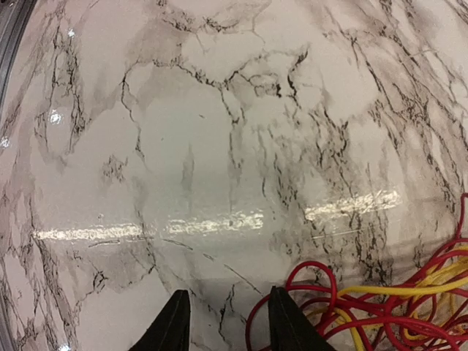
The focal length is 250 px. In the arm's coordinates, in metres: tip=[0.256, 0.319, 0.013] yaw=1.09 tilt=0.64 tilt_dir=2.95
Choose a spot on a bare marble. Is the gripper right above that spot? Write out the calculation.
Bare marble: at (200, 146)
Where the gripper would land: (233, 297)
Offset right in the image ≈ -0.015 m
Offset up in the image ≈ 0.067 m
Image right, in the arm's axes = (cos(yaw), sin(yaw)) = (cos(1.09), sin(1.09)) = (0.462, 0.887)
Image up, in the arm's axes = (-sin(yaw), cos(yaw)) = (-0.887, 0.462)
Move = offset right · image right + offset up · image up = -0.015 · (0.462, 0.887) + 0.067 · (-0.887, 0.462) = (-0.066, 0.018) m
Goal = tip + move = (0.256, 0.319) + (-0.066, 0.018) = (0.190, 0.337) m
Length of the move = √((-0.066)² + 0.018²) = 0.068 m
Lined up (within 0.02 m)? 0.068 ≥ 0.02, so no
